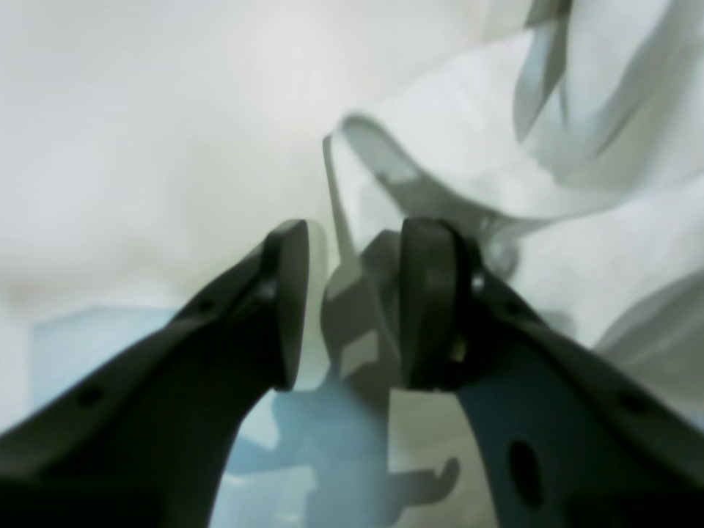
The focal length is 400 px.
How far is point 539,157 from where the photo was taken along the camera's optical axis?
139mm

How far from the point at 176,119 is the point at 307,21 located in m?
0.05

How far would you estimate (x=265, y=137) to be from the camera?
12.7cm

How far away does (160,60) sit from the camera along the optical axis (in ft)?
0.39

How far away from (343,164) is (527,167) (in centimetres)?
6.5

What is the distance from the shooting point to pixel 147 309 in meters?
0.13

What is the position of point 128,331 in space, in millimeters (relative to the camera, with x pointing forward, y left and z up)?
(126, 69, -21)

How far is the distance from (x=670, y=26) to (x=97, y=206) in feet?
0.65

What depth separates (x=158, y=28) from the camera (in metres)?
0.12

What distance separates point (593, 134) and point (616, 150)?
0.033 feet

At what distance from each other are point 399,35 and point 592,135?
0.251ft

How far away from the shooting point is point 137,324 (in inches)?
4.97

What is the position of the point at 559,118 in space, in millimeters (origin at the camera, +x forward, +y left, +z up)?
(138, -74, 51)

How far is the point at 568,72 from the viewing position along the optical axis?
0.14m

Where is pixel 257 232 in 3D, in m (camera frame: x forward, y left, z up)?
(0.129, 0.030, 0.010)

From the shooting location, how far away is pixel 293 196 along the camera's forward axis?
130 millimetres

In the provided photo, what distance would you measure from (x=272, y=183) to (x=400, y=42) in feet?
0.20

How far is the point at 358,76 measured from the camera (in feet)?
0.42
